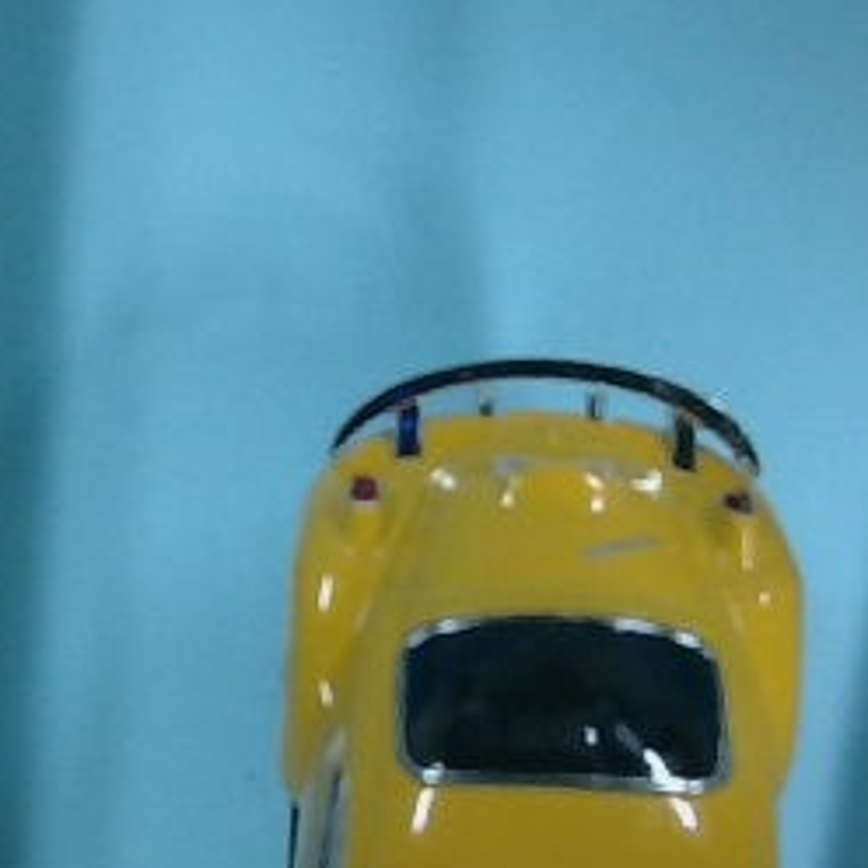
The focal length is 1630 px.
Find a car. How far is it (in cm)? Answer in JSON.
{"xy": [547, 579], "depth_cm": 14.1}
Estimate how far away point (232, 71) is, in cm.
18.2
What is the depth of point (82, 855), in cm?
20.0
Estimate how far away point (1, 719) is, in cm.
19.6
